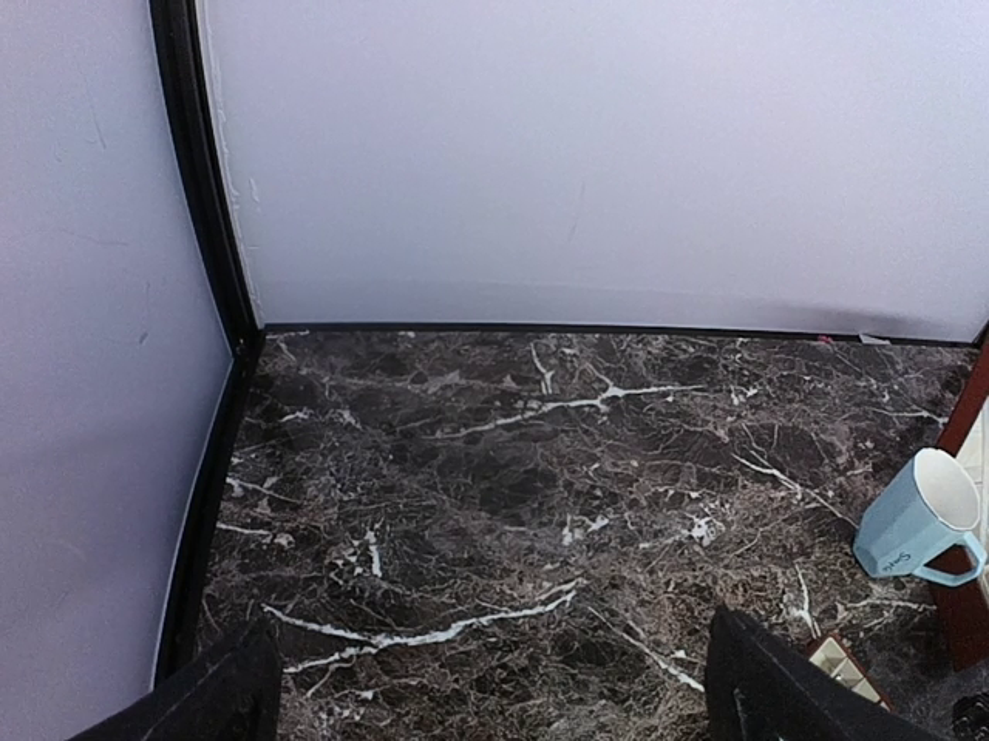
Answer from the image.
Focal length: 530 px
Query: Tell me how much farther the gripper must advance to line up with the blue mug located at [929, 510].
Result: About 164 millimeters
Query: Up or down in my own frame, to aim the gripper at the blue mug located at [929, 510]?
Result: Down
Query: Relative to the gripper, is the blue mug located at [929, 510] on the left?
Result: Nope
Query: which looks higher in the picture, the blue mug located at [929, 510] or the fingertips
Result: The blue mug located at [929, 510]
